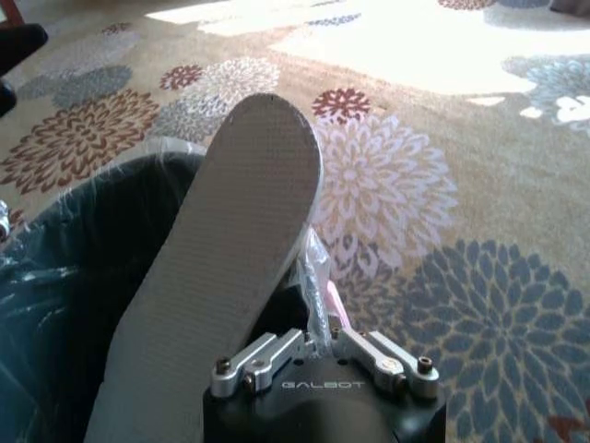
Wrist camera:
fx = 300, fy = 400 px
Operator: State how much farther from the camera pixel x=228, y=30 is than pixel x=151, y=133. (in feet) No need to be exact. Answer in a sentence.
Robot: How much farther pixel x=228, y=30 is than pixel x=151, y=133 from the camera: 2 ft.
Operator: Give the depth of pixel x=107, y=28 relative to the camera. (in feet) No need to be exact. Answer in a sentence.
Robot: In camera coordinates, pixel x=107, y=28 has a depth of 7 ft.
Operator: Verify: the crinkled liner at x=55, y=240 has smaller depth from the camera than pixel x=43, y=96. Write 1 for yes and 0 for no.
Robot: 1
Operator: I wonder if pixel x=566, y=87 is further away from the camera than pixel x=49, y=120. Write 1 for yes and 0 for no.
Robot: 0
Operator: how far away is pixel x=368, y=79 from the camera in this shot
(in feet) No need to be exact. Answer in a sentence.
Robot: The picture puts pixel x=368, y=79 at a depth of 4 ft.
